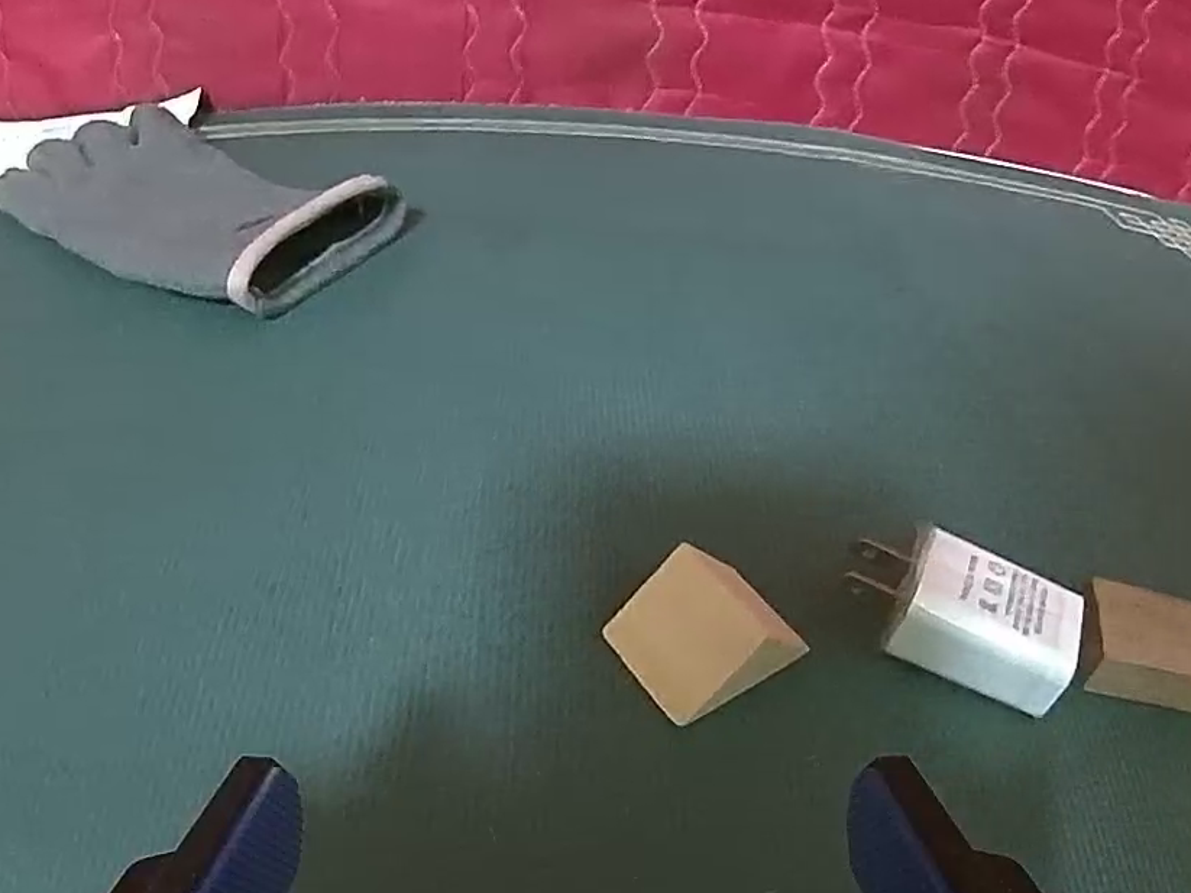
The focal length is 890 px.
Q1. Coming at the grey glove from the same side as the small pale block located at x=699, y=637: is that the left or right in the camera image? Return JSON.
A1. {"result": "right"}

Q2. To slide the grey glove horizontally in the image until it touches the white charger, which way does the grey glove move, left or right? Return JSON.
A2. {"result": "right"}

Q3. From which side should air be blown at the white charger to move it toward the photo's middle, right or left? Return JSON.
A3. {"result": "right"}

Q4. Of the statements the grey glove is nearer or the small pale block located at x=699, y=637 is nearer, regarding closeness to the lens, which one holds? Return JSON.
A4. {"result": "the small pale block is nearer"}

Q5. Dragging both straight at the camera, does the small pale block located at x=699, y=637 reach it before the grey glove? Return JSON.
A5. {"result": "yes"}

